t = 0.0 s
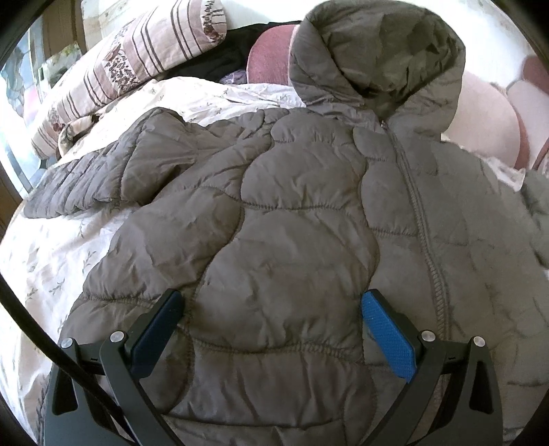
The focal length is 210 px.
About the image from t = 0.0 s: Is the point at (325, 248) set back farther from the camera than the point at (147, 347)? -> Yes.
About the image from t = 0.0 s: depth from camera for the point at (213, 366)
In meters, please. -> 0.085
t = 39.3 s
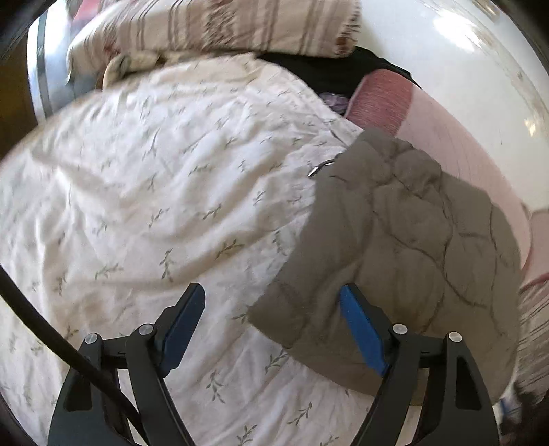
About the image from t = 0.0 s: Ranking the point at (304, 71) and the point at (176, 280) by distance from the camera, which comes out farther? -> point at (304, 71)
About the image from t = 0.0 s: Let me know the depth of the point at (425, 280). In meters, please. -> 0.108
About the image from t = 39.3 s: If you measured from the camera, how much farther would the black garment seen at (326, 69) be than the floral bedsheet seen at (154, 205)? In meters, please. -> 0.180
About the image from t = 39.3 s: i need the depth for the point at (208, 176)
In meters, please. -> 0.222
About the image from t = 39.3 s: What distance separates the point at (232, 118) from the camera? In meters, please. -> 0.289
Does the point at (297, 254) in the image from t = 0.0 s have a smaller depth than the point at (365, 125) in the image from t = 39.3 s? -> Yes.
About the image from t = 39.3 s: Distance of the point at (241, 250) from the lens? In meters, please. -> 0.189
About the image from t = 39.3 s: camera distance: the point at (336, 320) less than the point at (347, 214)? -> Yes.
